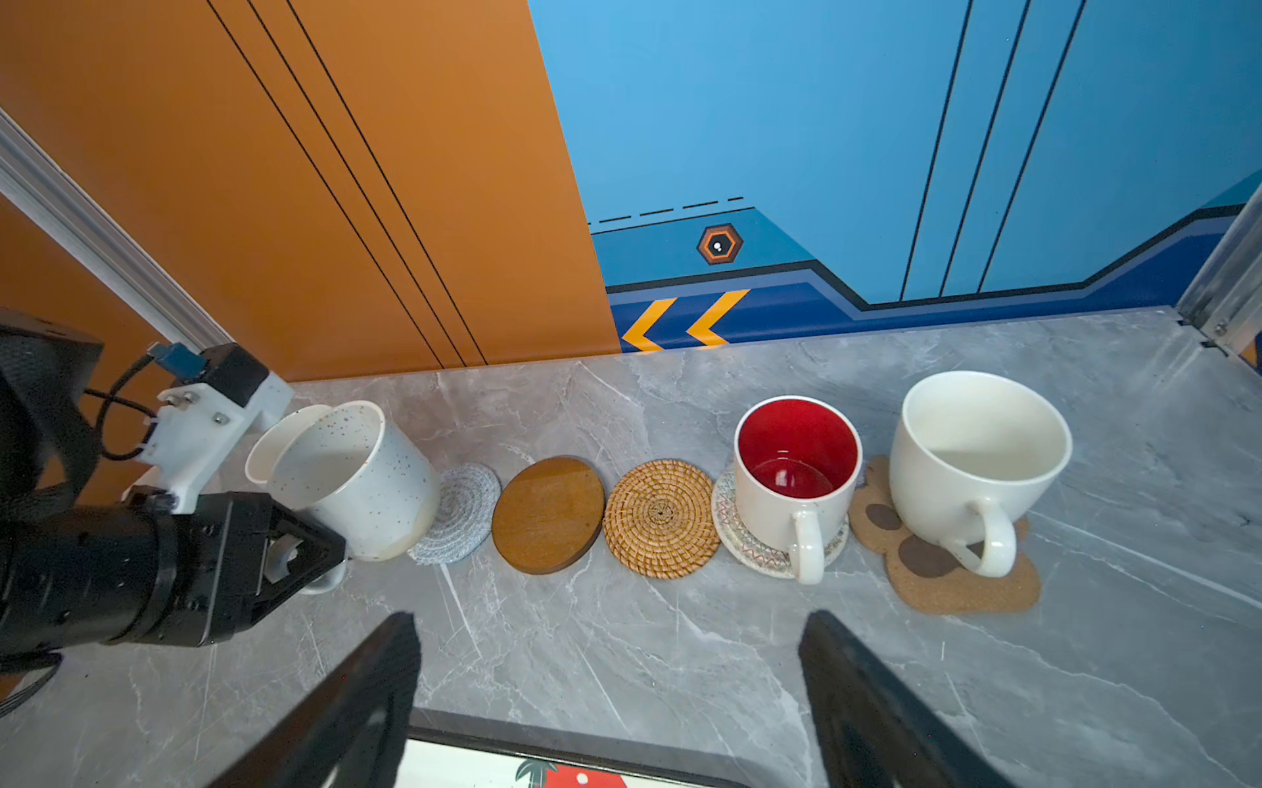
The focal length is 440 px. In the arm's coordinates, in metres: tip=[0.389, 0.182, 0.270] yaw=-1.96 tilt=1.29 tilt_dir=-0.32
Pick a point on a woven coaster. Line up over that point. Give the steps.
Woven coaster: at (461, 511)
Going straight down, the gripper lands: below the image
Gap right in the image: about -0.216 m
Gap up in the image: about 0.207 m
Image right, in the arm's axes = (cos(yaw), sin(yaw)) = (cos(-1.96), sin(-1.96)) = (-0.379, -0.925)
Image up, in the arm's axes = (-sin(yaw), cos(yaw)) = (0.925, -0.379)
Move = gap right * image right + gap up * image up = -0.216 * (-0.379, -0.925) + 0.207 * (0.925, -0.379) = (0.273, 0.121) m
New position = tip + move = (0.389, 0.182) + (0.273, 0.121) = (0.662, 0.303) m
Distance to move = sqrt(0.273^2 + 0.121^2) = 0.299 m
Lined up before moving (within 0.02 m)? 0.299 >= 0.02, so no
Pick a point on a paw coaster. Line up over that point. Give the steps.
Paw coaster: at (956, 586)
Going straight down, the gripper lands: below the image
Gap right in the image: about 0.181 m
Gap up in the image: about 0.093 m
Image right, in the arm's axes = (cos(yaw), sin(yaw)) = (cos(-1.96), sin(-1.96)) = (-0.379, -0.925)
Image up, in the arm's axes = (-sin(yaw), cos(yaw)) = (0.925, -0.379)
Move = gap right * image right + gap up * image up = 0.181 * (-0.379, -0.925) + 0.093 * (0.925, -0.379) = (0.017, -0.203) m
New position = tip + move = (0.389, 0.182) + (0.017, -0.203) = (0.406, -0.021) m
Distance to move = sqrt(0.017^2 + (-0.203)^2) = 0.204 m
Lined up before moving (within 0.02 m)? 0.204 >= 0.02, so no
